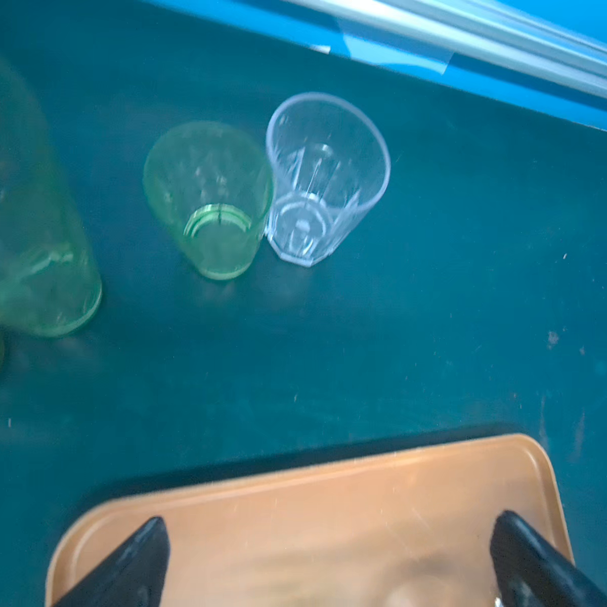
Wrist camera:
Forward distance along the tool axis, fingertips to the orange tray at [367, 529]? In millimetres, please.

About 106 millimetres

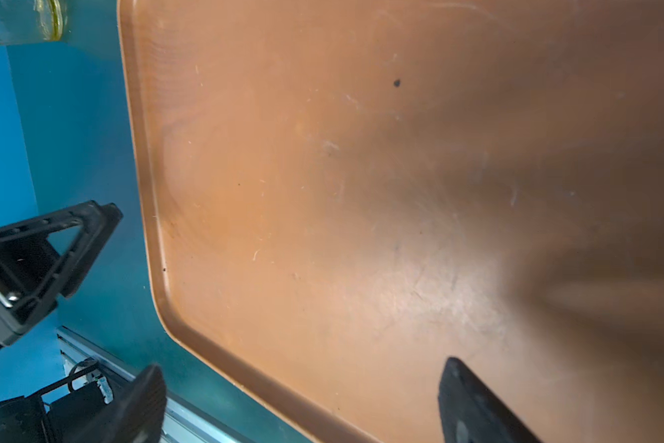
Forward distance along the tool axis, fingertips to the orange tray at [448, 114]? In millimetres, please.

About 54 millimetres

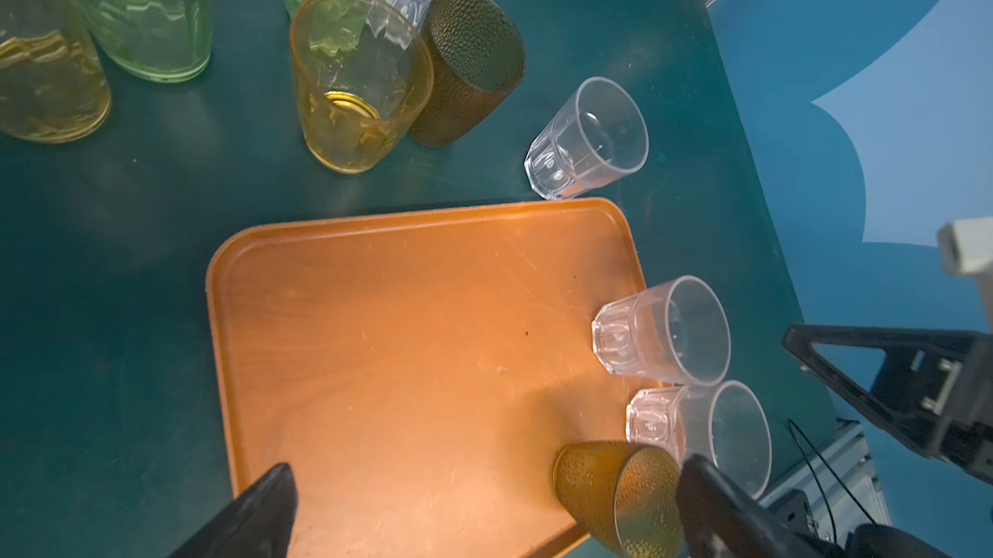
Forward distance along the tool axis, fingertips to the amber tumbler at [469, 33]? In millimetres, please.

About 232 millimetres

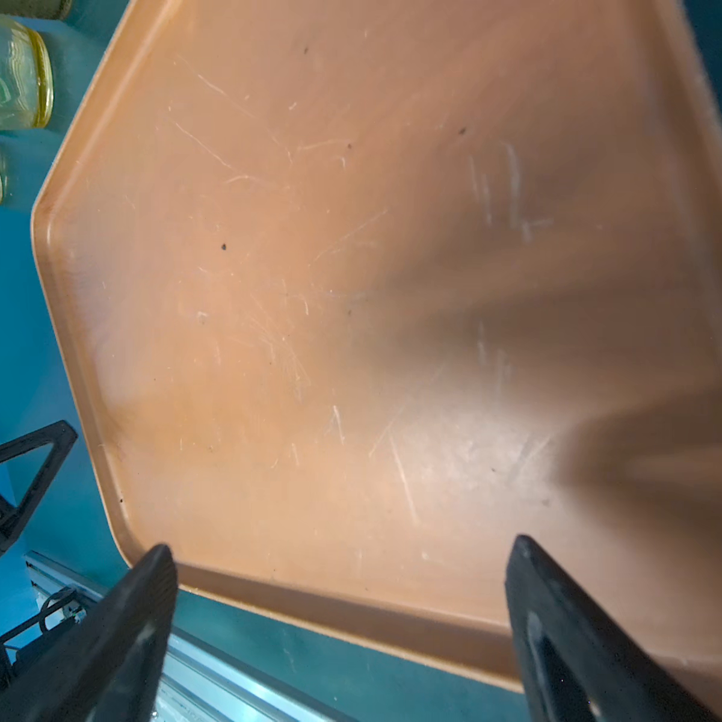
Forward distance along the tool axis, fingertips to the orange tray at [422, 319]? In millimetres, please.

About 55 millimetres

